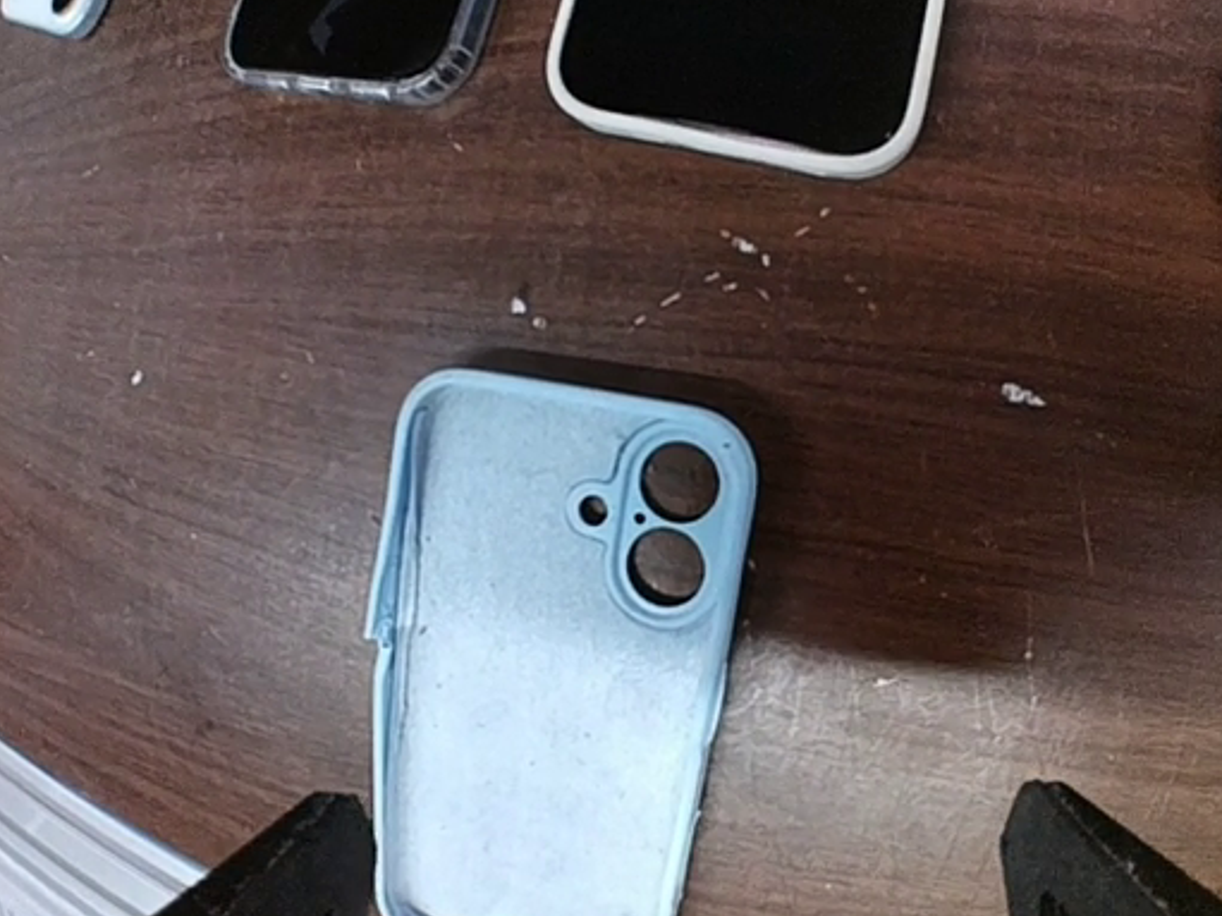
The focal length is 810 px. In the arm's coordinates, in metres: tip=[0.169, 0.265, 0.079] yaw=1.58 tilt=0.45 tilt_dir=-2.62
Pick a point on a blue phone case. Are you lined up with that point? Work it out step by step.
Blue phone case: at (553, 685)
Where the gripper would land: (763, 671)
Gap right in the picture ≈ -0.045 m
Gap up in the picture ≈ -0.005 m
Picture right, in the arm's axes = (cos(yaw), sin(yaw)) = (cos(1.58), sin(1.58)) = (-0.009, 1.000)
Picture up, in the arm's axes = (-sin(yaw), cos(yaw)) = (-1.000, -0.009)
Move = gap right * picture right + gap up * picture up = -0.045 * (-0.009, 1.000) + (-0.005) * (-1.000, -0.009) = (0.005, -0.045) m
New position = tip + move = (0.169, 0.265) + (0.005, -0.045) = (0.174, 0.220) m
Distance to move = sqrt(0.005^2 + (-0.045)^2) = 0.045 m
Lined up (within 0.02 m)? 0.045 >= 0.02, so no
